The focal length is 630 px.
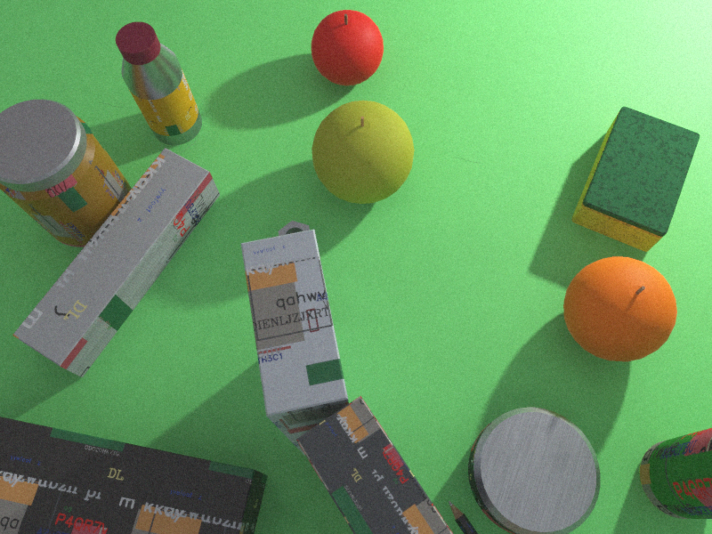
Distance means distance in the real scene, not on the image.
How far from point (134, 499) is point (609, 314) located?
33.5 centimetres

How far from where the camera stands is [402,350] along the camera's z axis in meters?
0.492

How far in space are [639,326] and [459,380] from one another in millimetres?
134

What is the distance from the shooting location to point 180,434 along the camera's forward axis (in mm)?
471

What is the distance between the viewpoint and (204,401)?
1.575ft

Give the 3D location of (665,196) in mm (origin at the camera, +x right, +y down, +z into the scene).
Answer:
(243, -56, 497)

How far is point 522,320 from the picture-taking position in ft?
1.638

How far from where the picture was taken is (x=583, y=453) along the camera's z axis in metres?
0.427

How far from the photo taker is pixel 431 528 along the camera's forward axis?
0.272 metres

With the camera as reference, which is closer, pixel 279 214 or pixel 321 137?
pixel 321 137

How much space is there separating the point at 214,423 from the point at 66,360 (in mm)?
116

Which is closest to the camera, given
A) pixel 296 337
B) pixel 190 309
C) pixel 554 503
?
pixel 296 337

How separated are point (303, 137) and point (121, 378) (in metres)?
0.255

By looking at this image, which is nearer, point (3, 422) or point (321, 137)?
point (3, 422)

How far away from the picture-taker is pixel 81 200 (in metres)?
0.468

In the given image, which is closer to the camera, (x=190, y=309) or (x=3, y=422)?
(x=3, y=422)

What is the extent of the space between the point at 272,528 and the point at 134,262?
0.220 metres

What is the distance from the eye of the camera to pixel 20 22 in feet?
2.044

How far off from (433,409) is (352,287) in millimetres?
116

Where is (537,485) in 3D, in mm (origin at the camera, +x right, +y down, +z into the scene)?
(120, 145, 420)

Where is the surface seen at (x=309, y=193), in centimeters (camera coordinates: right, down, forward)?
(-4.0, -6.3, 54.6)

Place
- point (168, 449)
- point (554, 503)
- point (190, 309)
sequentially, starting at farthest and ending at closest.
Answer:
point (190, 309)
point (168, 449)
point (554, 503)

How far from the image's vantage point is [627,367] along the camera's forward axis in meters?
0.484
